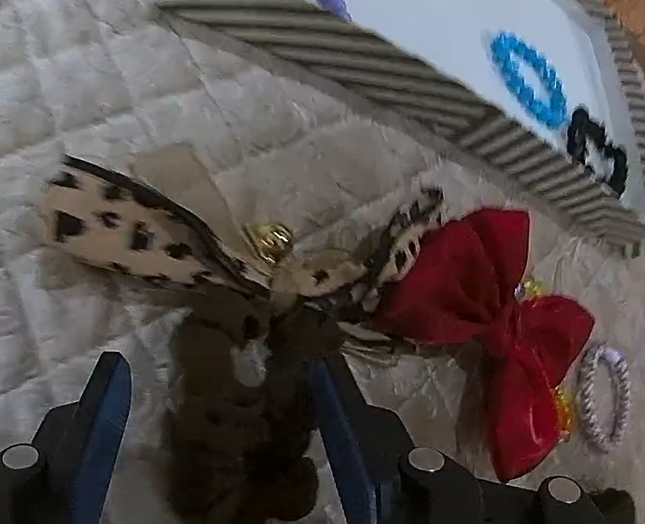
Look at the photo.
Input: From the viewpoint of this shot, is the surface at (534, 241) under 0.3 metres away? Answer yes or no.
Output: Yes
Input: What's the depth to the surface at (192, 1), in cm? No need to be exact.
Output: The depth is 17 centimetres.
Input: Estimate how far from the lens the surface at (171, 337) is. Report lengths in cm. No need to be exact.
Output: I'd estimate 14 centimetres.
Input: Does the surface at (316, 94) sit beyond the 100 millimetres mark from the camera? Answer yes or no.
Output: Yes
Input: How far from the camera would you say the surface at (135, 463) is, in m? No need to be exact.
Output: Roughly 0.13 metres from the viewpoint.
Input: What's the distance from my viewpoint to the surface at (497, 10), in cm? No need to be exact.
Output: About 29 centimetres.
